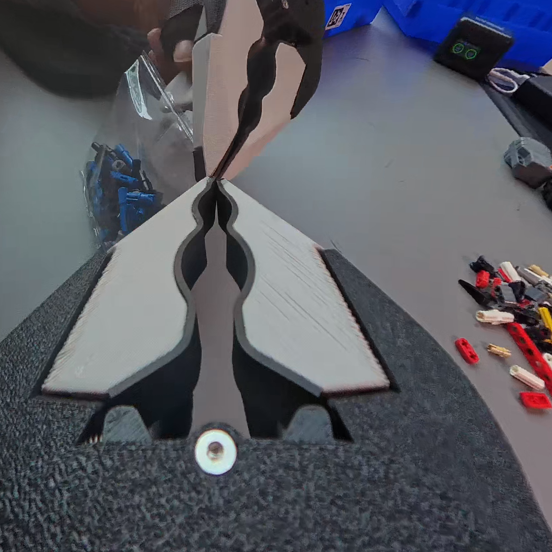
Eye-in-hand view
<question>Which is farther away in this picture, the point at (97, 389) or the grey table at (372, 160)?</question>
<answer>The grey table at (372, 160)</answer>
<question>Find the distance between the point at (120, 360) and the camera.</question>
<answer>Approx. 6.8 cm</answer>
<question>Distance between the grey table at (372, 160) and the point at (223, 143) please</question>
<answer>Approx. 23.0 cm</answer>
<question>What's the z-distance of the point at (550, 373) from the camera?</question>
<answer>Approx. 26.8 cm</answer>
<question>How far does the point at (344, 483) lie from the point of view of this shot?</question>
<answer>Approx. 5.6 cm</answer>
